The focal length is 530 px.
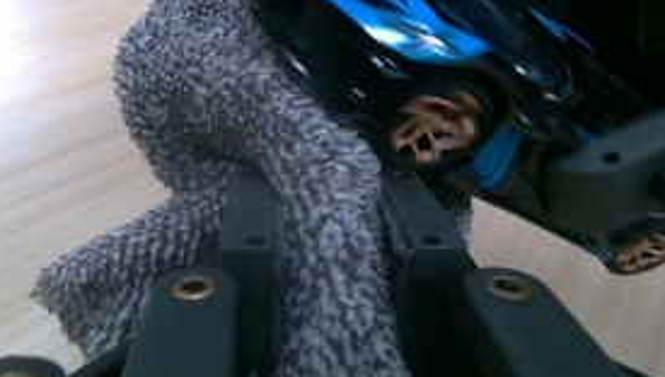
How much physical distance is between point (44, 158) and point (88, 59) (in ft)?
0.232

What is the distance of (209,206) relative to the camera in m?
0.100

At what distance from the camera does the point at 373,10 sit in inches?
4.16

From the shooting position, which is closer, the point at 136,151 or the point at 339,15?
the point at 339,15

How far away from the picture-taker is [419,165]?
0.096 metres

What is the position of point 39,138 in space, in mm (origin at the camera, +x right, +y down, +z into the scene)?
(-122, -21, 206)

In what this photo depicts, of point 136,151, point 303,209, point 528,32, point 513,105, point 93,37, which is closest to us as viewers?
point 303,209

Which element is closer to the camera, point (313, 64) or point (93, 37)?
point (313, 64)

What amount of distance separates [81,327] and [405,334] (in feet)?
0.201

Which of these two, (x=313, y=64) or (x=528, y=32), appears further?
(x=528, y=32)

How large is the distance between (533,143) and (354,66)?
4.1 centimetres

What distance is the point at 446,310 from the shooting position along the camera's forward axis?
75 millimetres

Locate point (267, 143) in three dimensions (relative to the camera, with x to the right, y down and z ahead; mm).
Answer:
(-12, -8, 93)

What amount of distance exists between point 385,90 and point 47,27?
0.738ft

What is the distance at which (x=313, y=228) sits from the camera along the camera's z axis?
0.082m

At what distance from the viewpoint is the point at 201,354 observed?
2.26 inches

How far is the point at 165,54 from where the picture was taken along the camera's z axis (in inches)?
4.14

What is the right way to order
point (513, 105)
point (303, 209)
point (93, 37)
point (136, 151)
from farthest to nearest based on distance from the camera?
point (93, 37) > point (136, 151) > point (513, 105) > point (303, 209)

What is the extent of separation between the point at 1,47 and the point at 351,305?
239mm

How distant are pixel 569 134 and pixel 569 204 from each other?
0.051 feet

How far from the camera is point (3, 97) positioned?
21.2 cm

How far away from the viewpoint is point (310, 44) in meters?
0.093

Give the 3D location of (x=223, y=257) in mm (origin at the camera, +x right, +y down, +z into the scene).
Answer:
(-16, 10, 74)
